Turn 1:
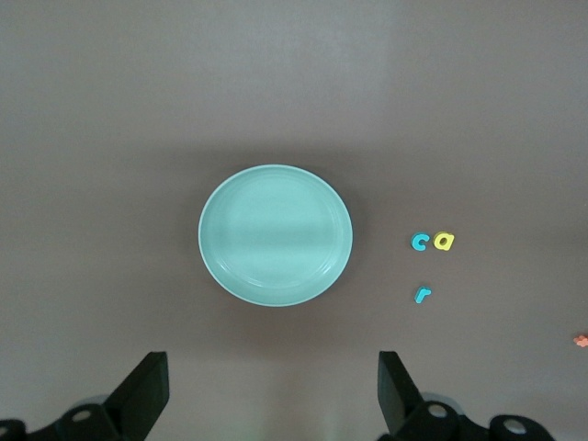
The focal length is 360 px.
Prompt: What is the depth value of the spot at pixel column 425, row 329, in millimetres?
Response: 544 mm.

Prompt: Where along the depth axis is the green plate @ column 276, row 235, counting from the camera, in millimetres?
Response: 479 mm.

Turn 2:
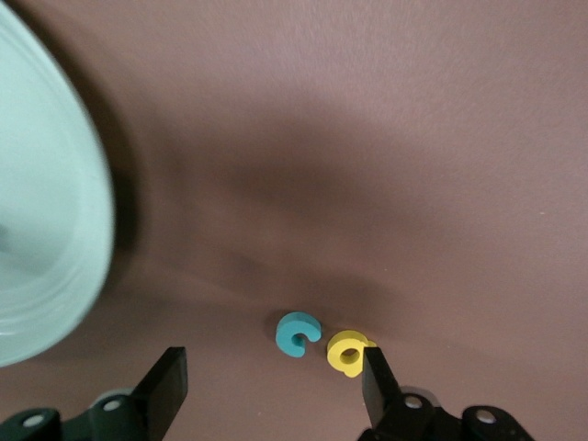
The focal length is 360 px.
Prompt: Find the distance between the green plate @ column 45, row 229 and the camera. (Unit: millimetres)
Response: 175 mm.

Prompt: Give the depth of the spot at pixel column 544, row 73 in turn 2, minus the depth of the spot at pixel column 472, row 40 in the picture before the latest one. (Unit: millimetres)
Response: -255 mm.

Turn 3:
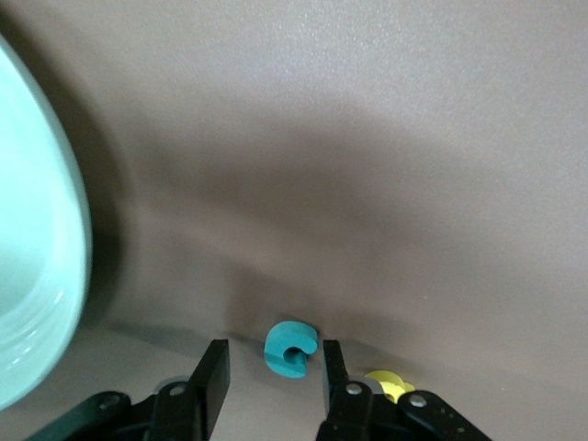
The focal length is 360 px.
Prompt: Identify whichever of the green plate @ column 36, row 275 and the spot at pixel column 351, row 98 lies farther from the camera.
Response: The green plate @ column 36, row 275.

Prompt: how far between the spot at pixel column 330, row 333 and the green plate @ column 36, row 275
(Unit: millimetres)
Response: 127 mm.

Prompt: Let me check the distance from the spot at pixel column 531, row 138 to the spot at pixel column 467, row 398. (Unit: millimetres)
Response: 121 mm.

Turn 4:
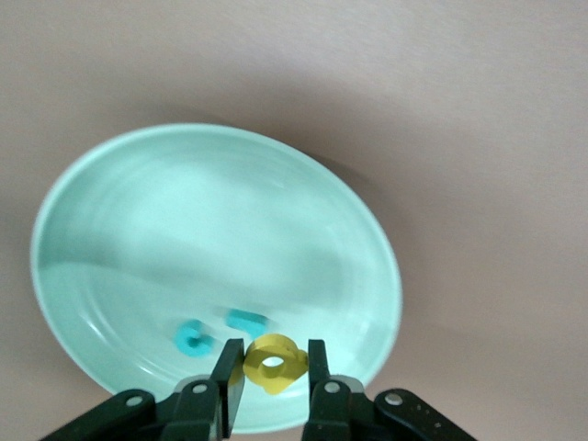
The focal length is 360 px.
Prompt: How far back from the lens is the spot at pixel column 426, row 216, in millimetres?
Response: 193 mm.

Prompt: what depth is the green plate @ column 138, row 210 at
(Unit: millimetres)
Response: 194 mm.

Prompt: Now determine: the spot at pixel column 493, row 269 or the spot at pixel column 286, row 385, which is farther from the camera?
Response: The spot at pixel column 493, row 269.

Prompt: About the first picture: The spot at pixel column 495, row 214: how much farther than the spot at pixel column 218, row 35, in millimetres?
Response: 85 mm.

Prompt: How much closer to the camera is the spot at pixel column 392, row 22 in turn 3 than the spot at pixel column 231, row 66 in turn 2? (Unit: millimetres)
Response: 35 mm.

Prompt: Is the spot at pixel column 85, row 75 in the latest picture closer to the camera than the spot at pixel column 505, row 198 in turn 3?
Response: No.

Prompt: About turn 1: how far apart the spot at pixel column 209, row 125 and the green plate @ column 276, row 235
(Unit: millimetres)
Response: 163 mm.

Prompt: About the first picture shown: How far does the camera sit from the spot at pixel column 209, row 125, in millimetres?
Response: 430 mm.

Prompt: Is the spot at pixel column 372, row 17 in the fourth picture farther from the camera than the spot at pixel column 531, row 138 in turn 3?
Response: Yes.

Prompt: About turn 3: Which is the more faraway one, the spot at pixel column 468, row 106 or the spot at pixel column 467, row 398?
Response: The spot at pixel column 467, row 398.

